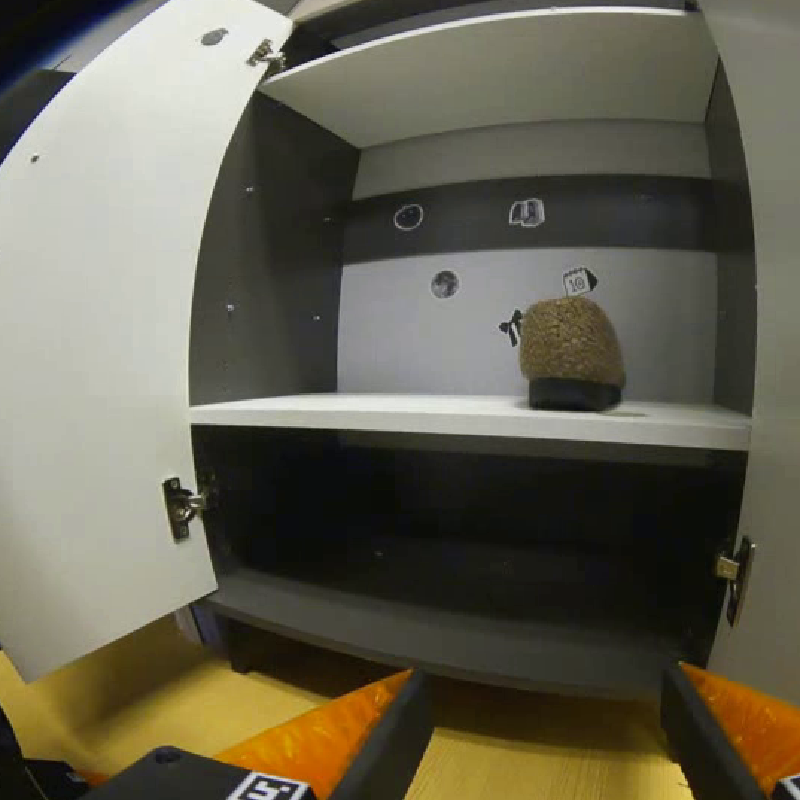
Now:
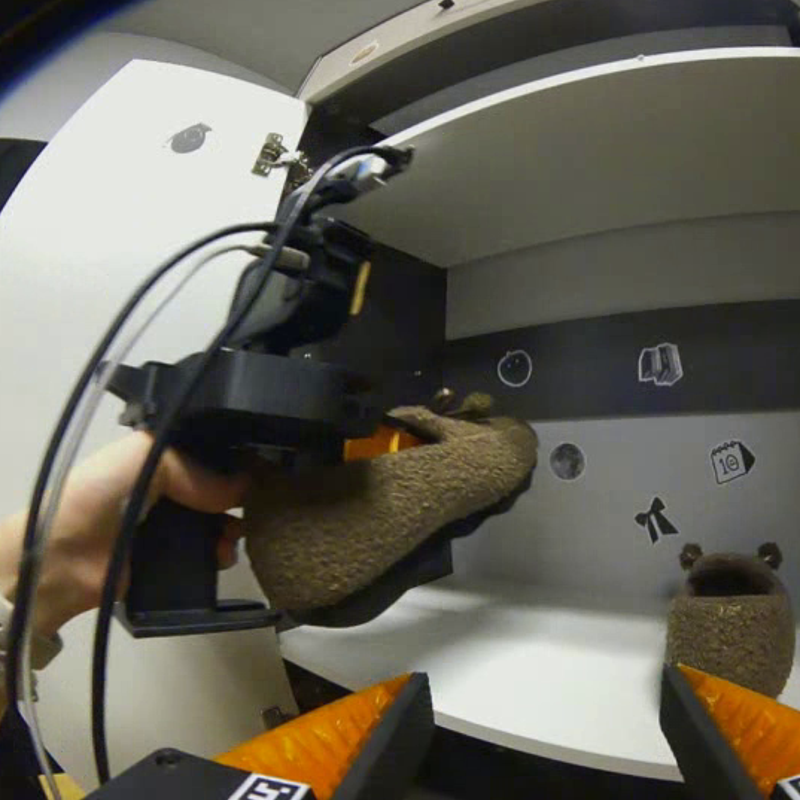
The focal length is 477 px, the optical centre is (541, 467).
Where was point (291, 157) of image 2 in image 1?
[274, 55]
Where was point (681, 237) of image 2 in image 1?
[557, 130]
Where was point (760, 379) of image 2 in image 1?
[604, 225]
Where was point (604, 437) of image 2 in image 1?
[476, 265]
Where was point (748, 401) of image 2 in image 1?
[593, 240]
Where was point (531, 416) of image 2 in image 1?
[418, 251]
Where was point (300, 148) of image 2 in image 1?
[281, 50]
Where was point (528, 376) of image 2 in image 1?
[418, 222]
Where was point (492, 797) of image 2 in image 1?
[377, 576]
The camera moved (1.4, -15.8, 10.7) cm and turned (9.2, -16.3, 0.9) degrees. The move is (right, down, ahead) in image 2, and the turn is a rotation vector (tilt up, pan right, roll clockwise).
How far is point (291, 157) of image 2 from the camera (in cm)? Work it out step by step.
Match in image 1: (274, 55)
Lens distortion: too large to triangulate
Depth by eye ~ 31.7 cm
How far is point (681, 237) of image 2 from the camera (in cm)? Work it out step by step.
Match in image 1: (557, 130)
Lens distortion: too large to triangulate
Depth by eye ~ 42.8 cm
